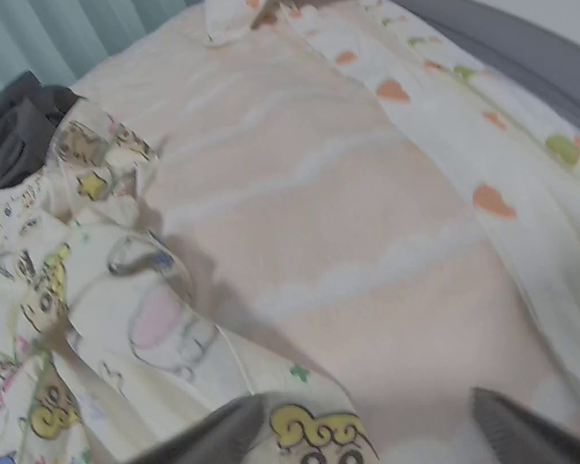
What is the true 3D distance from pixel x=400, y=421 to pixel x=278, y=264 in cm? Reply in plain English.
The distance is about 8.7 cm.
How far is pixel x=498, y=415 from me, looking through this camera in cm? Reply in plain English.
Approximately 6.2 cm.
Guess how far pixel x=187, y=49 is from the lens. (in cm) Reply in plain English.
I'd estimate 47.2 cm.
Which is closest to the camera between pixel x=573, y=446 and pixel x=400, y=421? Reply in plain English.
Pixel x=573, y=446.
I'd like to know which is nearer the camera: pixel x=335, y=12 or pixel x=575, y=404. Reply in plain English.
pixel x=575, y=404
